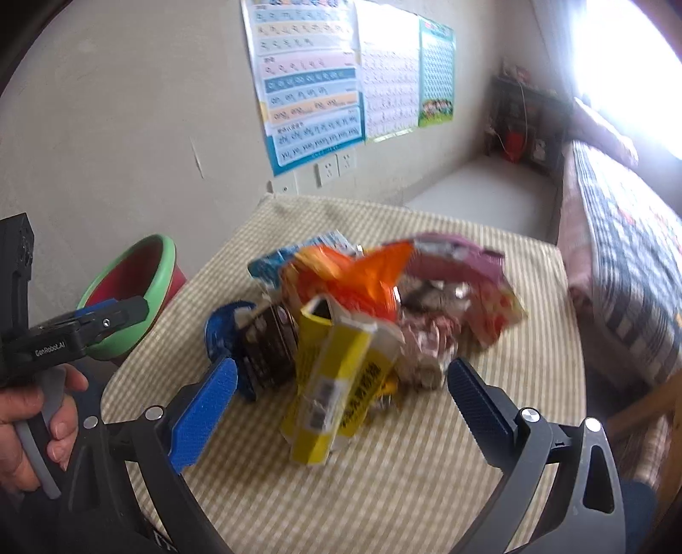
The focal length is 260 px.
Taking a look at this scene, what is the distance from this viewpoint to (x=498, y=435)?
0.199 ft

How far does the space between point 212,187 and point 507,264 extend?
65.1 centimetres

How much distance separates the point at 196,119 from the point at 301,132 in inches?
12.47

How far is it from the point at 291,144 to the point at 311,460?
0.745m

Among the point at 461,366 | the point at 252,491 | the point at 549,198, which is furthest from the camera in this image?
the point at 549,198

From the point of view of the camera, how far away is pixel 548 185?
56.84 inches

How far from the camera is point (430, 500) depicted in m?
0.150

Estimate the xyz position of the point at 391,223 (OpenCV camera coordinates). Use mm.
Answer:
(76, -97, 387)

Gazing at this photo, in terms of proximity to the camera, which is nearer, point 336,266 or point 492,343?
point 336,266

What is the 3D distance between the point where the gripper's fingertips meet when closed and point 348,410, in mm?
69

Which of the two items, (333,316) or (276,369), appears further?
(276,369)

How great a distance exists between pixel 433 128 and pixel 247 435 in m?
1.437

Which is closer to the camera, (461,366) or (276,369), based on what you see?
(461,366)

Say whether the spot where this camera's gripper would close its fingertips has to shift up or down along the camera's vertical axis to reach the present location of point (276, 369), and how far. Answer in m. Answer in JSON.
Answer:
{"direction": "down", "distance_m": 0.036}

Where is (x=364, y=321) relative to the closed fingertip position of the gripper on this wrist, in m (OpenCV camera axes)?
(0.013, -0.015, 0.034)

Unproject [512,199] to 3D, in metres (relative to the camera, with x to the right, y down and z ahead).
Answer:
(1.039, -0.532, 1.280)

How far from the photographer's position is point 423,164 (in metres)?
1.223

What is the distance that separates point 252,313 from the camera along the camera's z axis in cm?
24.0

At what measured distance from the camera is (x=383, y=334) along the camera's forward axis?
6.03 inches

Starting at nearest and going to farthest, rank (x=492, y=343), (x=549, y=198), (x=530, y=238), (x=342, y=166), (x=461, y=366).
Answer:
(x=461, y=366), (x=492, y=343), (x=342, y=166), (x=530, y=238), (x=549, y=198)

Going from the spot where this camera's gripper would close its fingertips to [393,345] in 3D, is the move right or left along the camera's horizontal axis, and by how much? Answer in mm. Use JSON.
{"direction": "right", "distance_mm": 29}

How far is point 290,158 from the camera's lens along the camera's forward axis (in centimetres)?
69.0

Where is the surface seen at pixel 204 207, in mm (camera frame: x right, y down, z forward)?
(-349, -203, 582)

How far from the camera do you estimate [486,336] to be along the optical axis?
0.222 meters

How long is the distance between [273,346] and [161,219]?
0.517 m

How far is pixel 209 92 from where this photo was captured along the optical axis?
16.38 inches

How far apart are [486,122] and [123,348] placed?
2.422 m
